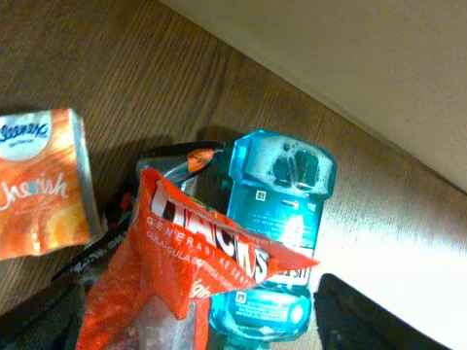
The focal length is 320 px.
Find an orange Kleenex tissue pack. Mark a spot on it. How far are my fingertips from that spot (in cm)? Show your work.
Where the fingertips would meet: at (197, 289), depth ≈ 9.5 cm
Orange Kleenex tissue pack: at (29, 144), depth ≈ 15.4 cm
Forward = object depth − fingertip depth = 15.4 − 9.5 = 5.9 cm
Right of the fingertips ≈ -8.3 cm
Down from the fingertips ≈ -4.9 cm
Distance = √(forward² + right² + down²) = √(5.9² + (-8.3)² + (-4.9)²) = 11.3 cm
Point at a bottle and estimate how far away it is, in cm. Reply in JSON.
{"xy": [282, 169], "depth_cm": 20.6}
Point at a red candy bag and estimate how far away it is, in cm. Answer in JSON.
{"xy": [187, 258], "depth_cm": 12.2}
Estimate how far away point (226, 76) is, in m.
0.24
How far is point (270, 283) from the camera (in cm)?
19.9
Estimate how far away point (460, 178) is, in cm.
29.7
